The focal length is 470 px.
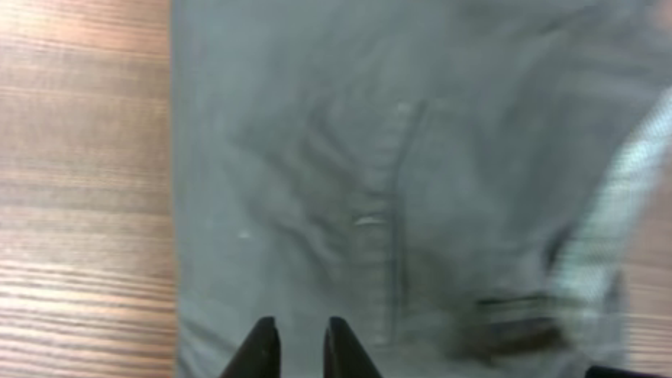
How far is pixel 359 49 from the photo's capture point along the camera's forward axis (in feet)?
0.82

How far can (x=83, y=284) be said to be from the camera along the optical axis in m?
0.26

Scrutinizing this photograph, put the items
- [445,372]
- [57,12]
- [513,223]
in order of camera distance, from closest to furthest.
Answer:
[57,12] < [513,223] < [445,372]

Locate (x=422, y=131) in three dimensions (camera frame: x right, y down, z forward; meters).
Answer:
(0.049, -0.033, 0.271)

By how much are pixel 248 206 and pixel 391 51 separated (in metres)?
0.12

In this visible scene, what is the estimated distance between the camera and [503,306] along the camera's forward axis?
319 millimetres

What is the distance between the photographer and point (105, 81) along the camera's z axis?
0.23 metres

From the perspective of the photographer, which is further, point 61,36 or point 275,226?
point 275,226

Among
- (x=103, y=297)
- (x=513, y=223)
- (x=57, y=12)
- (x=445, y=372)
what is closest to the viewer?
(x=57, y=12)

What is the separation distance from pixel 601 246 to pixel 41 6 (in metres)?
0.36

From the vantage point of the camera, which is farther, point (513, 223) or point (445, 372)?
point (445, 372)

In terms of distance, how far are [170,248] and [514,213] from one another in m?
0.21

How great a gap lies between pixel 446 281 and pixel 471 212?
4.8 cm

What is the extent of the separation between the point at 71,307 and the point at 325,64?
0.20 m

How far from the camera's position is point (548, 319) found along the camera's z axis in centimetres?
33.0

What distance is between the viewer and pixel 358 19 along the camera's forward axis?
0.808 ft

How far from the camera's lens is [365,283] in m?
0.29

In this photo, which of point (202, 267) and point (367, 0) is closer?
point (367, 0)

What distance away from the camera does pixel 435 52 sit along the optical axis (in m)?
0.26

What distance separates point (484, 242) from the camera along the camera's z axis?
11.88 inches

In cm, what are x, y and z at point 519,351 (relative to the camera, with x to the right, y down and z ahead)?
(12.5, 11.1, 33.2)

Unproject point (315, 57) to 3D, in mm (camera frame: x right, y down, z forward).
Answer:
(-11, -70, 248)

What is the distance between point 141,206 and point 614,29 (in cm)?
28.7
